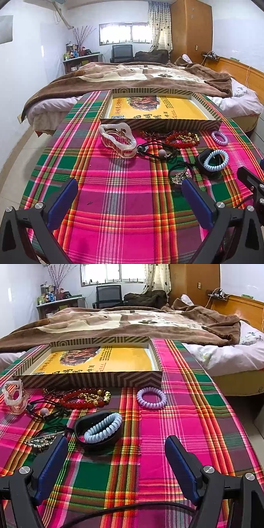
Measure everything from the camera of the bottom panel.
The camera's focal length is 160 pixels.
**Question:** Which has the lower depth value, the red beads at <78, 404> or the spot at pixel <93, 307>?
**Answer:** The red beads at <78, 404>

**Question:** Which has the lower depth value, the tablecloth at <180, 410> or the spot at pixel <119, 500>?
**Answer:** The spot at pixel <119, 500>

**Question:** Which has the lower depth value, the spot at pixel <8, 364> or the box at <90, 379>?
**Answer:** The box at <90, 379>

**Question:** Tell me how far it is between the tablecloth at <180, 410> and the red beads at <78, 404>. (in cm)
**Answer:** 16.8 centimetres

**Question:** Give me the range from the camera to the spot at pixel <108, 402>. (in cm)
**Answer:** 26.2 centimetres

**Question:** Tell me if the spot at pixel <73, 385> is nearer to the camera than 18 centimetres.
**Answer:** No

